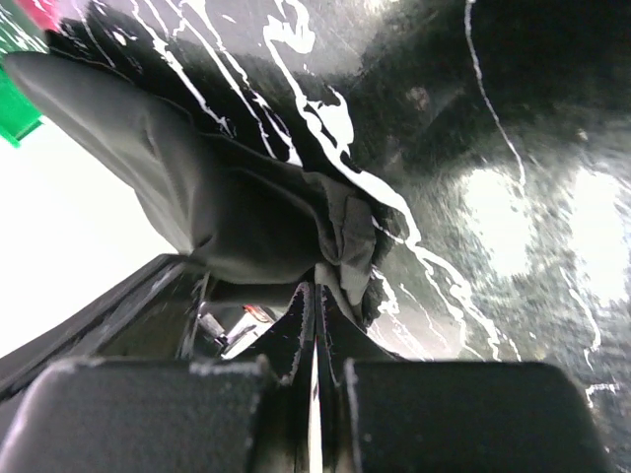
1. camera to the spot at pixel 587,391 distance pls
That's 14.5 cm.
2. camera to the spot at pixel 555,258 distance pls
That's 10.1 cm.
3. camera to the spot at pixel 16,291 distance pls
That's 69.1 cm.
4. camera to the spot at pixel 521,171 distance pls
That's 8.7 cm.
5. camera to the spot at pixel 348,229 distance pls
That's 14.9 cm.
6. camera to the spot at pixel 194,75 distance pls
That's 15.4 cm.
